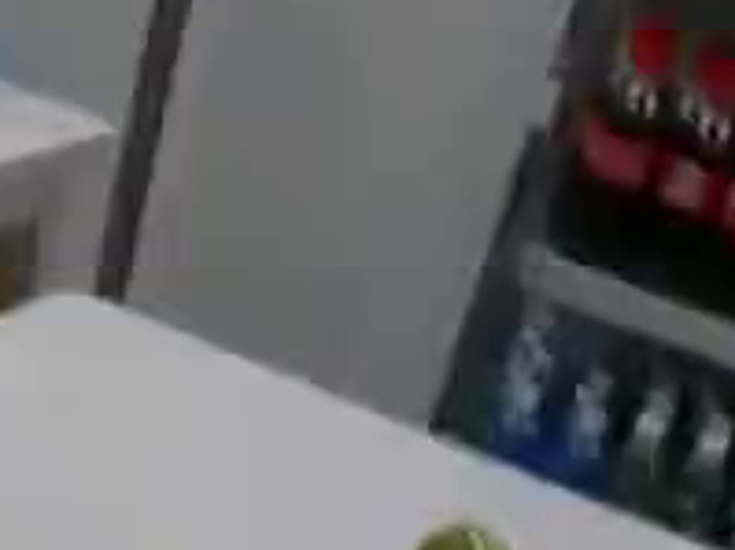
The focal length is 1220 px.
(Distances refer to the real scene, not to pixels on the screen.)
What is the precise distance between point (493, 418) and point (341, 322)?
67.7cm

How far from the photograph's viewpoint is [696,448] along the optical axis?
1296mm

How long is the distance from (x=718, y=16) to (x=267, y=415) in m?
1.125

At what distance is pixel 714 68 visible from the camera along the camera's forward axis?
1.310 m

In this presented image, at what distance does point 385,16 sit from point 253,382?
1.359 metres

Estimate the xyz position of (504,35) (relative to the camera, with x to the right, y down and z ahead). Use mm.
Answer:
(205, -351, 1852)

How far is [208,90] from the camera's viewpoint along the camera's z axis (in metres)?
2.002

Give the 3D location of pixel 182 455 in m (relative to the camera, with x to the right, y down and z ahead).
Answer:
(-0.081, 0.080, 0.535)

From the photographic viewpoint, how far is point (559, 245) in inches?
52.34

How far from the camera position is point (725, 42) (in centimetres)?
153.6

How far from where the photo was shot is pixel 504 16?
1.846m

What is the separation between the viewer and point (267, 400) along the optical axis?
1.982 ft

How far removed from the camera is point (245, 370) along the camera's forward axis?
2.047 feet

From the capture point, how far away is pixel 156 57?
2.000 meters

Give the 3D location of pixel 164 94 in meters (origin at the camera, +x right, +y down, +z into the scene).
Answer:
(-0.323, -0.284, 2.015)

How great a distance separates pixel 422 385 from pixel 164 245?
1.622ft
